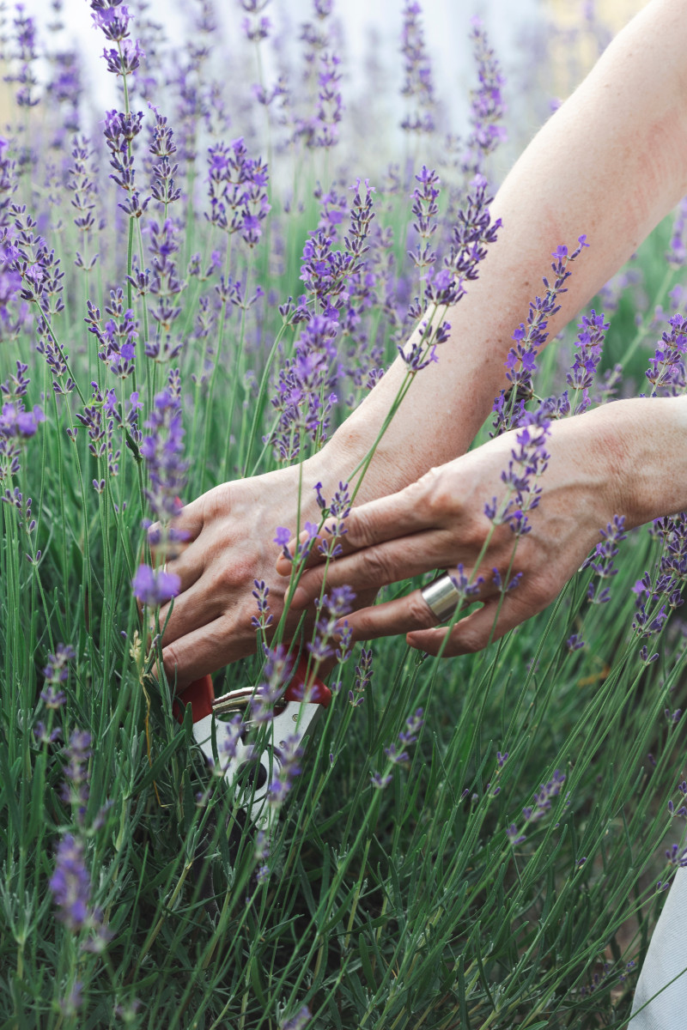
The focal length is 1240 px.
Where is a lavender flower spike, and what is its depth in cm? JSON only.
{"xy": [72, 885], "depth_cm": 45.6}
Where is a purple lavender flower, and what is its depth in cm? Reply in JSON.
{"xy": [531, 343], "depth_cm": 65.5}
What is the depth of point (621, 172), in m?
0.759
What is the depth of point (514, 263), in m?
0.729
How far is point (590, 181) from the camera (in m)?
0.748
